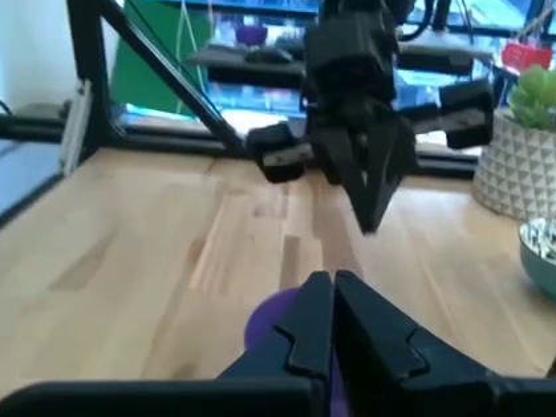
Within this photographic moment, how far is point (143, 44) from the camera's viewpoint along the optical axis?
0.645 metres

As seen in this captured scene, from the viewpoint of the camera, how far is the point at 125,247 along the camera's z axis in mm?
465

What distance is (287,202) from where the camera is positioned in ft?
1.901

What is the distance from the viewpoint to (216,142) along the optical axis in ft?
2.345

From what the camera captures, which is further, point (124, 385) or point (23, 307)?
point (23, 307)

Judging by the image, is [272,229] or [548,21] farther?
[548,21]

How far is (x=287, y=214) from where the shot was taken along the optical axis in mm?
553

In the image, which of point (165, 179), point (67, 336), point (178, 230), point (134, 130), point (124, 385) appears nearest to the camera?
point (124, 385)

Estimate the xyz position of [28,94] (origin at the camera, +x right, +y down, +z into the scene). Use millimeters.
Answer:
(-1731, -787, 3039)

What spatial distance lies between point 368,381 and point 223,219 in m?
0.467

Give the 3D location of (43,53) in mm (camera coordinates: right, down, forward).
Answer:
(-1588, -1046, 2960)

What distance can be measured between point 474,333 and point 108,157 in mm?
569

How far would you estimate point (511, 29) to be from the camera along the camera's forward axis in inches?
120.77

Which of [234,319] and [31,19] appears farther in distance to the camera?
[31,19]

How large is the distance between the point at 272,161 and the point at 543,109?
1.426 ft

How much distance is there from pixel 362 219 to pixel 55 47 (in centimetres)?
329.8

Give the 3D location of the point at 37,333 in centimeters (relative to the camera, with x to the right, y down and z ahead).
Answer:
(-19.3, 10.1, 35.0)

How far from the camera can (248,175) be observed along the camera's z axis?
649mm

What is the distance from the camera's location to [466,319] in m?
0.394

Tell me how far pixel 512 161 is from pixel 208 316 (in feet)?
1.459

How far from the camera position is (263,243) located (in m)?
0.490

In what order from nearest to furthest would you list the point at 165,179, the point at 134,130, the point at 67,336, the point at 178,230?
the point at 67,336, the point at 178,230, the point at 165,179, the point at 134,130

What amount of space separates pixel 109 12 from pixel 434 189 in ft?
1.771
